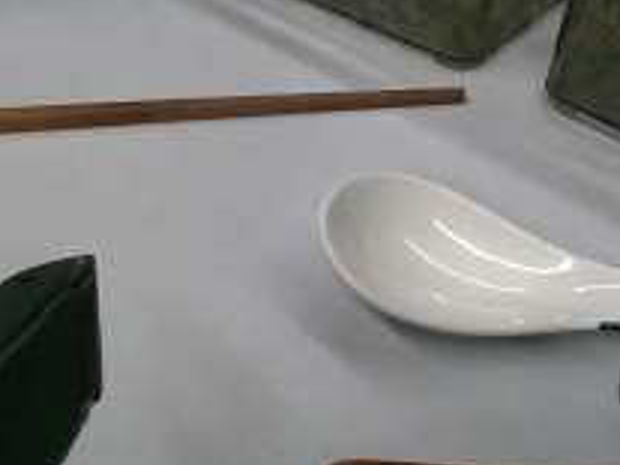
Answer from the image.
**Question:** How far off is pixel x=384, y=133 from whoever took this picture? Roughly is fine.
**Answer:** About 21 cm.

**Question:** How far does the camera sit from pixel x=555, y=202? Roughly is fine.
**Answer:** About 18 cm.

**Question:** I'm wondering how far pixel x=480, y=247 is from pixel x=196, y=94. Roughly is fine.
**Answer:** About 12 cm.

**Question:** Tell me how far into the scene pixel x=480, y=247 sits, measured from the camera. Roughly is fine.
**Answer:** About 16 cm.

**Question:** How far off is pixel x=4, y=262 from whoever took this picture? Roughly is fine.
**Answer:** About 18 cm.

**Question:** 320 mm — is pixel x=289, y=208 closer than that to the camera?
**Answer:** Yes.

